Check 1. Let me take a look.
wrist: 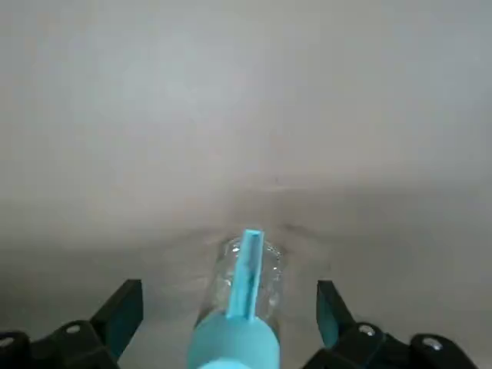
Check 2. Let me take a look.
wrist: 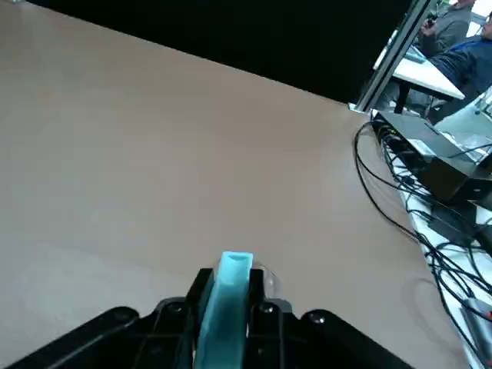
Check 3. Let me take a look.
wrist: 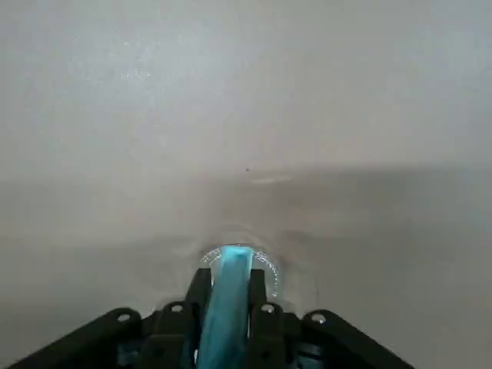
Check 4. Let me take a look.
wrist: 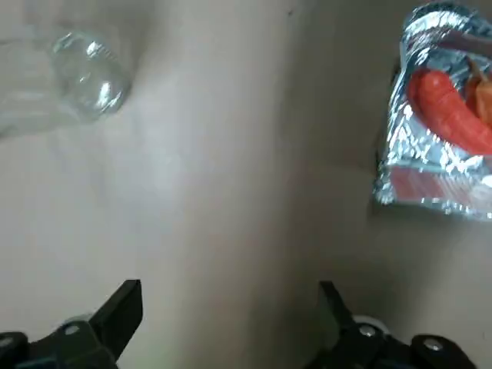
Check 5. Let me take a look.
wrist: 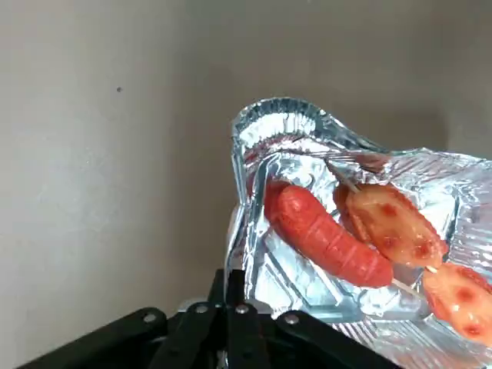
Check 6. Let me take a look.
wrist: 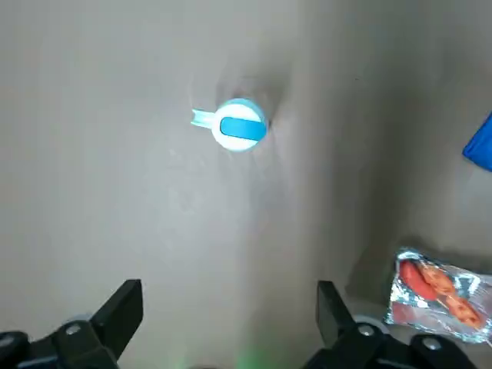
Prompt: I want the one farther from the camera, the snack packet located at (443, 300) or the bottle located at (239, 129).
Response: the snack packet

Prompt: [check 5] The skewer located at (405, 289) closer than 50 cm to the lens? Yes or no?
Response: yes

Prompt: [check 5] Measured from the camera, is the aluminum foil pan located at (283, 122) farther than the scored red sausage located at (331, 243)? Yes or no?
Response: no

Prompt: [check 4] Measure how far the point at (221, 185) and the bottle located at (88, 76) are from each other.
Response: 16.7 cm

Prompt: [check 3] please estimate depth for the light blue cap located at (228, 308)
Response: 12.9 cm

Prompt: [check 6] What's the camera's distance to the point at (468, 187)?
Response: 55.2 cm

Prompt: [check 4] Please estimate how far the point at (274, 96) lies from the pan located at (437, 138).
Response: 16.4 cm

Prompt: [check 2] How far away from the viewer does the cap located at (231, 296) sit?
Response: 13.7 cm

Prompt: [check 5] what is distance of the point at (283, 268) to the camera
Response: 19.1 cm

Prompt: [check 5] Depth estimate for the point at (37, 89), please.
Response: 19.8 cm

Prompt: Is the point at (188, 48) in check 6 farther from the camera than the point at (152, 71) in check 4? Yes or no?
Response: yes

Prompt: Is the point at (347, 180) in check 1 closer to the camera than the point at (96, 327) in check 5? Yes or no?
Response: no

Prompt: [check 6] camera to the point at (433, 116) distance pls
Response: 52.1 cm

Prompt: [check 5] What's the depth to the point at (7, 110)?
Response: 20.0 cm

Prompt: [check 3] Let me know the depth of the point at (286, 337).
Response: 9.4 cm

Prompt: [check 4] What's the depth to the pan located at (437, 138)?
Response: 28.6 cm

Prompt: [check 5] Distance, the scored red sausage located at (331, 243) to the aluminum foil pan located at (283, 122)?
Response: 8.0 cm

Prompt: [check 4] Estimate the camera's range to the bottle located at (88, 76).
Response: 28.7 cm

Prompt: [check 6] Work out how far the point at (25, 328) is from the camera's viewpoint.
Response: 67.4 cm

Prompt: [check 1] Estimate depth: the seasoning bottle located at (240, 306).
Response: 21.9 cm

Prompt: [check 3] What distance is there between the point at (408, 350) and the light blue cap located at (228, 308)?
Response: 24.8 cm

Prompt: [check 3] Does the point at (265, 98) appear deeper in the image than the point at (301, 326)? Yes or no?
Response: yes

